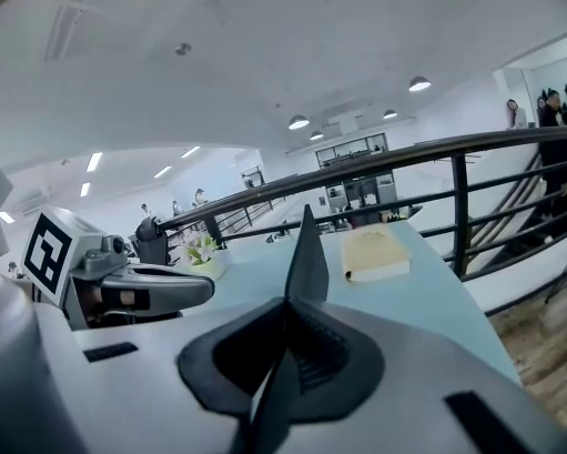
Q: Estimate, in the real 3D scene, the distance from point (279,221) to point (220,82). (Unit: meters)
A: 3.8 m
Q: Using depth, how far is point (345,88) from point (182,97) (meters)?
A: 4.5 m
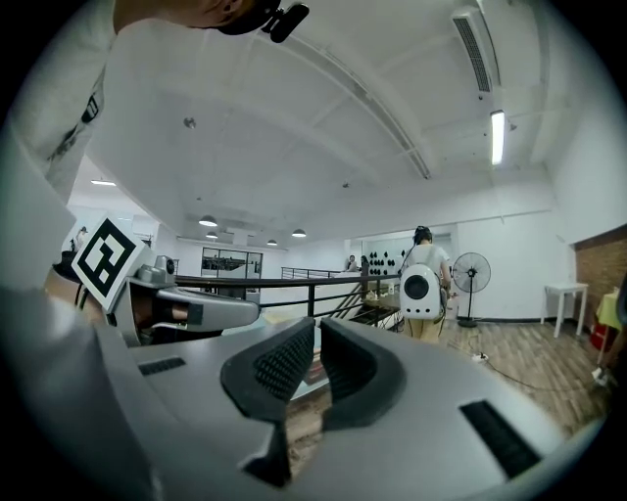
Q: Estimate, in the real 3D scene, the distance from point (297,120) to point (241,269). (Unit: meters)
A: 6.3 m
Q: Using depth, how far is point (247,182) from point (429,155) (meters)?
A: 4.6 m
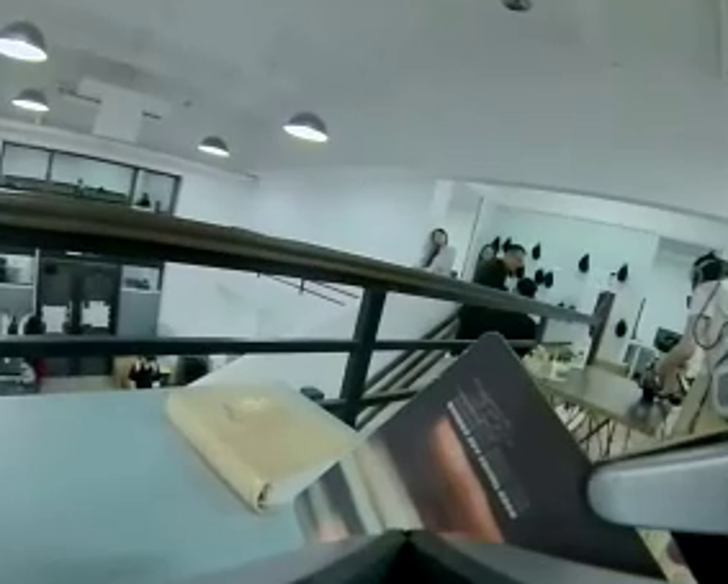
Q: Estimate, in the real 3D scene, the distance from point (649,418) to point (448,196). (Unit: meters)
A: 4.0 m
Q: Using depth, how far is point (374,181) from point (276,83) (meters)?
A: 2.0 m
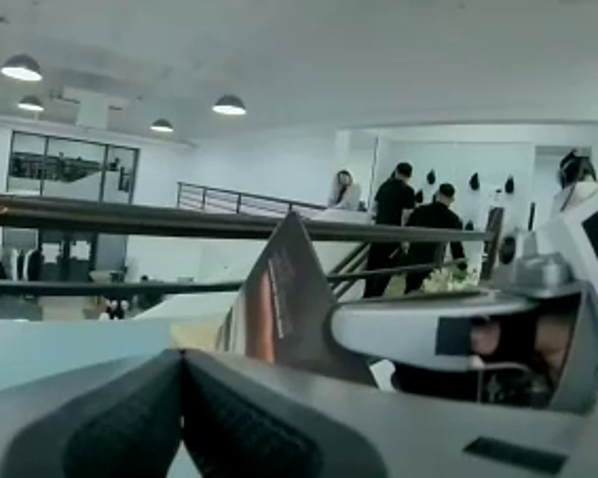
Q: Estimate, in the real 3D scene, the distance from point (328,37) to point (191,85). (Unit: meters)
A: 3.0 m
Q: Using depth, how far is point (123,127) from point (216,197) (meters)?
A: 2.6 m
